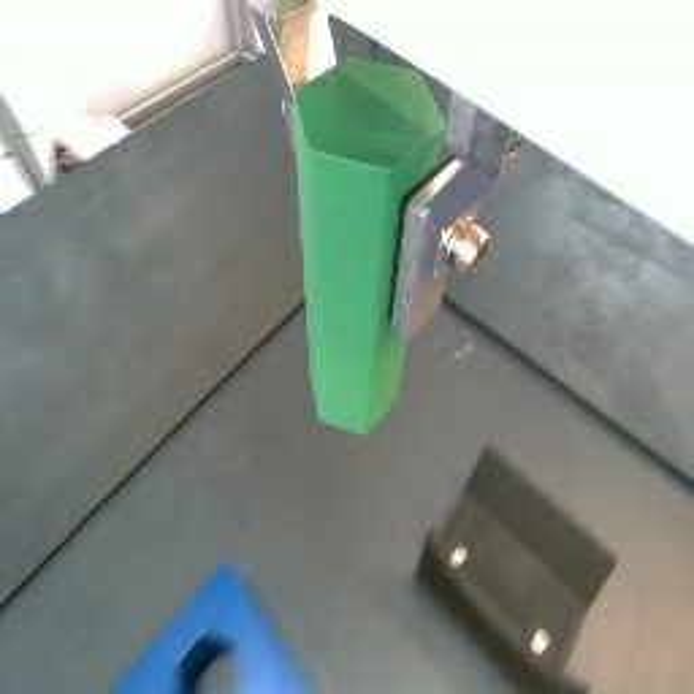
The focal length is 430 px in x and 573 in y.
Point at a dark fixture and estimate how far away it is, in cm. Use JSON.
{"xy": [516, 565], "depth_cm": 36.5}
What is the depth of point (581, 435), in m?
0.43
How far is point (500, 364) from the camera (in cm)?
47.7
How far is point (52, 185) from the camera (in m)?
0.38
